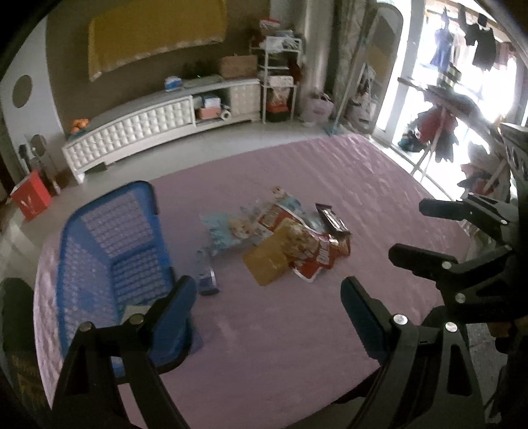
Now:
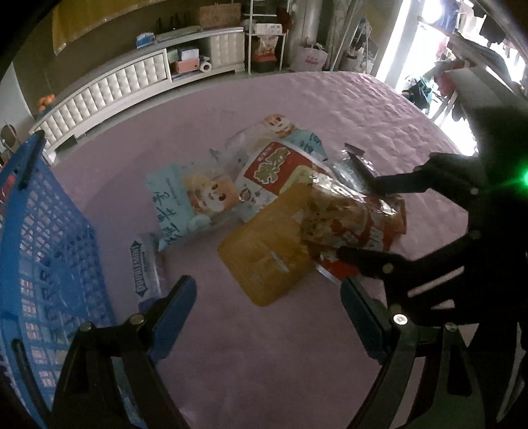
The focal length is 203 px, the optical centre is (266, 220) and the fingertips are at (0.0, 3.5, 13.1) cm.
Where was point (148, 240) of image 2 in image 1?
[205, 250]
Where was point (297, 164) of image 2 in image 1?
[284, 217]
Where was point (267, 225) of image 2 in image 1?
[267, 246]
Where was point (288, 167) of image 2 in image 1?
[280, 218]
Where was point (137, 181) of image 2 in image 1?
[194, 218]
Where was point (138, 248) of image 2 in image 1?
[200, 254]
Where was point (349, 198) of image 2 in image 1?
[309, 234]
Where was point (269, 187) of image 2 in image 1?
[270, 228]
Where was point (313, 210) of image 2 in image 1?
[289, 239]
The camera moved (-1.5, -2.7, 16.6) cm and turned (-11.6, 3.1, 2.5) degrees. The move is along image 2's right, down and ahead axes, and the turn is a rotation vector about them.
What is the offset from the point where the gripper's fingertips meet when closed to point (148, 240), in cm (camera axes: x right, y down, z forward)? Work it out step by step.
In image 1: (205, 250)
Lens distortion: too large to triangulate
Depth by eye ≈ 14.6 cm
Right of the camera ≈ -9.7 cm
Down from the camera ≈ 1.6 cm
From the fingertips = (right, down, depth) - fingertips = (-9.7, 1.6, 14.6) - (0.0, 3.5, 13.1) = (-9.7, -1.9, 1.5) cm
Would closing now pinch that exact spot? no
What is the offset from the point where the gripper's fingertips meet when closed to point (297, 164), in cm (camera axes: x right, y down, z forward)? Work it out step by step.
In image 1: (284, 217)
Lens distortion: small
Without the rotation = (284, 217) rotated by (11.6, -3.1, -2.5) degrees = (272, 175)
Disparity in x = 272 - 297 = -25 px
Pixels from centre = 272 - 266 = 6 px
Depth = (focal length · move right - pixels from centre · move ahead) / disparity = (203 · (-1.5) - 6 · 16.6) / (-25) = (-304.5 - 99.6) / (-25) = -404.1 / (-25) = 16.2 cm
Right of the camera ≈ 2.6 cm
Down from the camera ≈ -4.6 cm
From the fingertips = (right, down, depth) - fingertips = (2.6, -4.6, 16.2) - (0.0, 3.5, 13.1) = (2.6, -8.1, 3.1) cm
Would closing now pinch that exact spot? no
